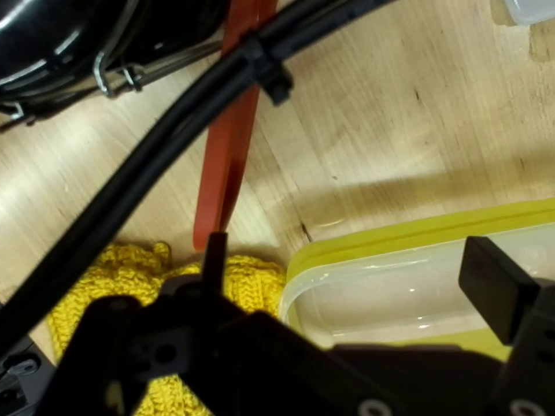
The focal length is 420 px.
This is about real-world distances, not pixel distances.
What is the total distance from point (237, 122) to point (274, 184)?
0.412 feet

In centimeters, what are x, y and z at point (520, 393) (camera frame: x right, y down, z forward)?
(4.2, 3.2, 7.3)

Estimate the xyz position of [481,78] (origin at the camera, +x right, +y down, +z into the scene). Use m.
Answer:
(0.135, -0.086, 0.283)

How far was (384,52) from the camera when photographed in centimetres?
27.8

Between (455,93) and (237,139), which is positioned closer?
(237,139)

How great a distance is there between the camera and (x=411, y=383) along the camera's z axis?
3.40 inches

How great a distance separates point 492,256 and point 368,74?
177 mm

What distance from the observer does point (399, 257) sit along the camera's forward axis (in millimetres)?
261

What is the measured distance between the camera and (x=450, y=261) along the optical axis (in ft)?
1.093

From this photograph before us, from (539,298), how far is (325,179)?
8.02 inches

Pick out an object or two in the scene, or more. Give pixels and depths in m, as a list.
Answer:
- dark glossy vessel [62, 52]: 0.106 m
- yellow lunch box [431, 234]: 0.273 m
- yellow knit cloth [252, 283]: 0.315 m

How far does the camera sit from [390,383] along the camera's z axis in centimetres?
8.5

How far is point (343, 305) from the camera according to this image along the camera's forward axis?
0.349 metres

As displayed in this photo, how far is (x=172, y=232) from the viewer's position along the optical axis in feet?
1.072

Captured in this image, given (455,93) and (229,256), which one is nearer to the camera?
(455,93)

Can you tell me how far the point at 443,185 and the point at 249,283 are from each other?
0.159 metres

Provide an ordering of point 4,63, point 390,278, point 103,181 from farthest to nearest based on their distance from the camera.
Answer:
1. point 390,278
2. point 103,181
3. point 4,63

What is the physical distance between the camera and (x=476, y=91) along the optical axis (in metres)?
0.286
